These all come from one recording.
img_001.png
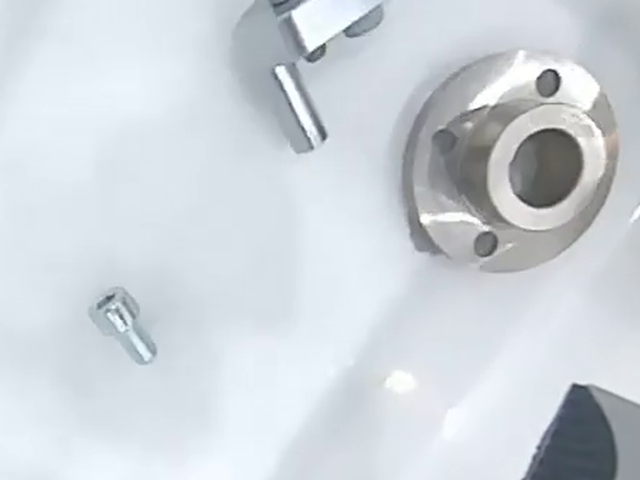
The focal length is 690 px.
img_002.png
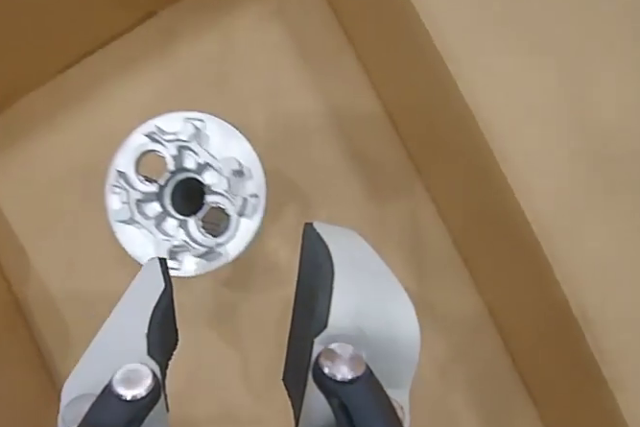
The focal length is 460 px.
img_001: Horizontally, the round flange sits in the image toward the right.
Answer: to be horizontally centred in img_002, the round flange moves right.
